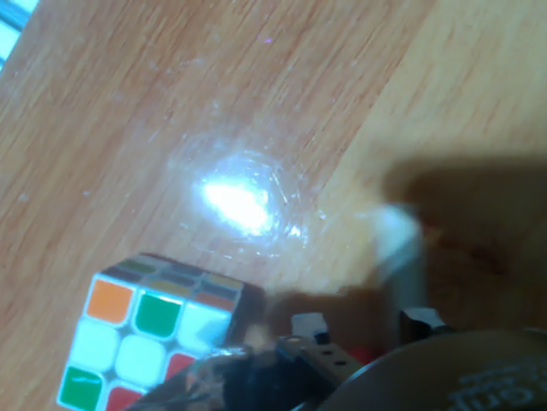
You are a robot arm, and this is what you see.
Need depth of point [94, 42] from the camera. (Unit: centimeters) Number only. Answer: 25.1
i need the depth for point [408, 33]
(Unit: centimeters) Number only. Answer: 24.0
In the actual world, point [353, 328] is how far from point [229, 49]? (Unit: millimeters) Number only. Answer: 145
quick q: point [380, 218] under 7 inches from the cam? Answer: no
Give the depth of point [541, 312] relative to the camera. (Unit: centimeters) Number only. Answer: 23.8
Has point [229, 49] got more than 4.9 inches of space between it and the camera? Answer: yes
